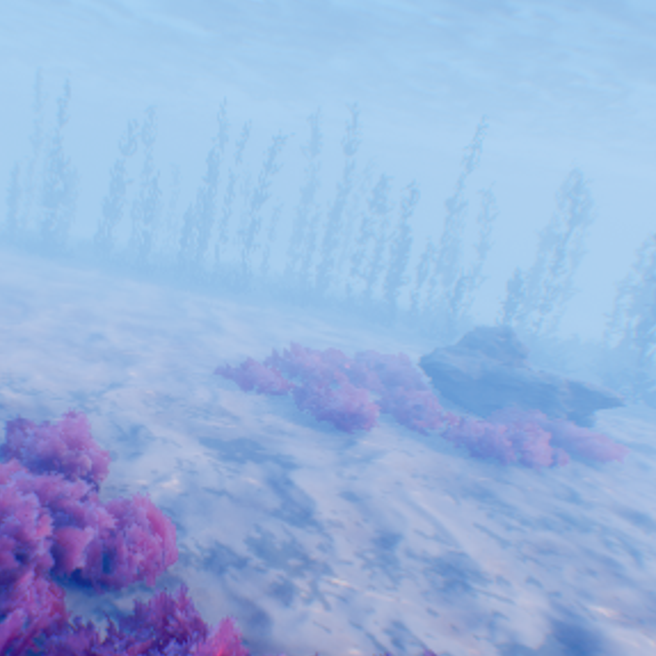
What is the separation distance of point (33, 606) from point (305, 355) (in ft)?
39.6

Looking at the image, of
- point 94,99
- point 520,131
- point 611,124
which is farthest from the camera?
point 94,99

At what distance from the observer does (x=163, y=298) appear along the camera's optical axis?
25.7 metres

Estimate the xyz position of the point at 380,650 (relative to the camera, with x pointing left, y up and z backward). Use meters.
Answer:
(-0.41, -2.68, -5.95)

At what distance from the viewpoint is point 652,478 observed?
567 inches

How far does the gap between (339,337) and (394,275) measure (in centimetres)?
583

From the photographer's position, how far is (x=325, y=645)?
5.79 m

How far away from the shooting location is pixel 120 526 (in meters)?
6.31

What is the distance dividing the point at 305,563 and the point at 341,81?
4623cm

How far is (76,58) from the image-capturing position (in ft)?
185

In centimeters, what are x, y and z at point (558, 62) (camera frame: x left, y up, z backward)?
(-1019, 1199, -3812)

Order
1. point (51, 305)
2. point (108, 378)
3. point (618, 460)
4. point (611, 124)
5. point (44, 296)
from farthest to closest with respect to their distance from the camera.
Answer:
1. point (611, 124)
2. point (44, 296)
3. point (51, 305)
4. point (618, 460)
5. point (108, 378)

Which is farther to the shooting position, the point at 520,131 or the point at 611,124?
the point at 520,131

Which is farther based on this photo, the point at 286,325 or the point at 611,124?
the point at 611,124

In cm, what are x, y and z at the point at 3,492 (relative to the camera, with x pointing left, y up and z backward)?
(277, -141, -575)

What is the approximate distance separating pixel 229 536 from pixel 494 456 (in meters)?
6.81

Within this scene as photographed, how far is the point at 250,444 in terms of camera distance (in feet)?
35.3

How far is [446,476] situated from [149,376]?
19.0 ft

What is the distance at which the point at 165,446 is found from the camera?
974 centimetres

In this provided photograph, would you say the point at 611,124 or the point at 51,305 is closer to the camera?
the point at 51,305

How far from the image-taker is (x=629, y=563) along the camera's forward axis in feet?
31.3

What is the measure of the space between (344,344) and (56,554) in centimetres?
1817

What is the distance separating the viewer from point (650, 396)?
2368 cm
